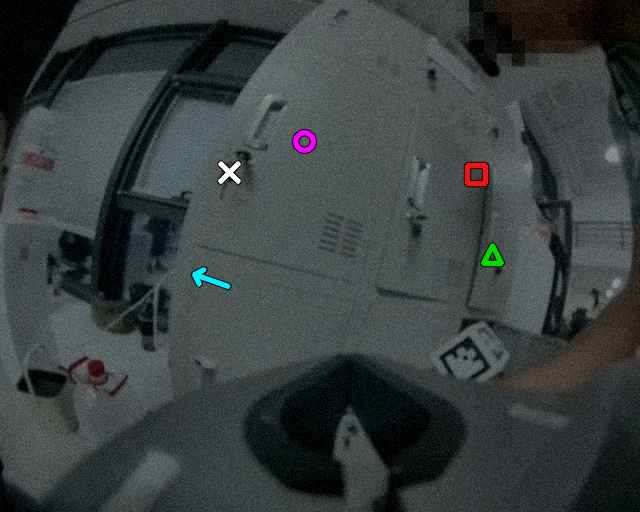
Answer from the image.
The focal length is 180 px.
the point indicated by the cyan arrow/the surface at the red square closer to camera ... point indicated by the cyan arrow
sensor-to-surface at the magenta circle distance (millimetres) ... 273
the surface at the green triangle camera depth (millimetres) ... 367
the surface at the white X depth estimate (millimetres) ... 221
